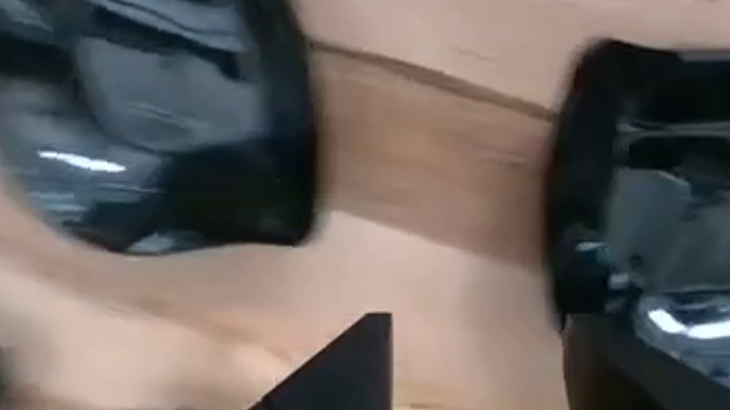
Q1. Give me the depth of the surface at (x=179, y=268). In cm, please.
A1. 20.2 cm

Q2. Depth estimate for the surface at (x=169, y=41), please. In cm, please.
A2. 16.8 cm

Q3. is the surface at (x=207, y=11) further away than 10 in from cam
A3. no

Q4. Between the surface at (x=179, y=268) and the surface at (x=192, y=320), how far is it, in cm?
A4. 1.7 cm

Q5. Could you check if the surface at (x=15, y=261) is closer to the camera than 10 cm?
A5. no

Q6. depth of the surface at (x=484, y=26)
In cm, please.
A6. 16.8 cm

